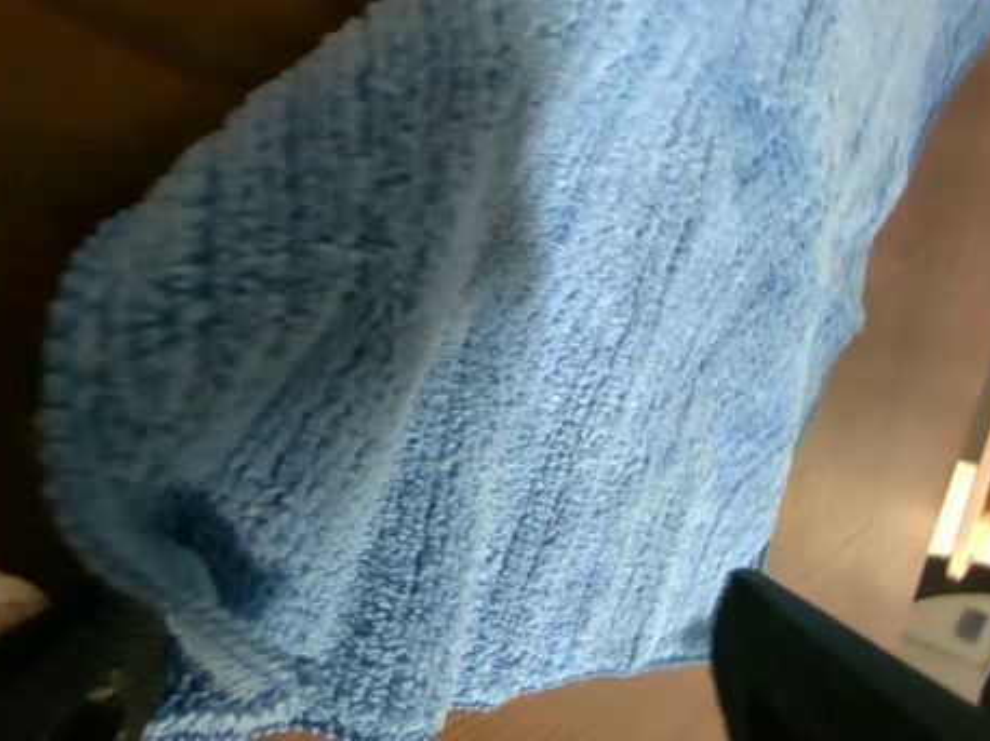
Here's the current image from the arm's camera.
### For a student exercise: find the displacement, in the gripper frame, from the fingertips to the blue cloth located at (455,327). Answer in cm. No need to be exact.
In gripper coordinates, the offset from the fingertips to the blue cloth is 1 centimetre to the right, 2 centimetres up and 4 centimetres forward.

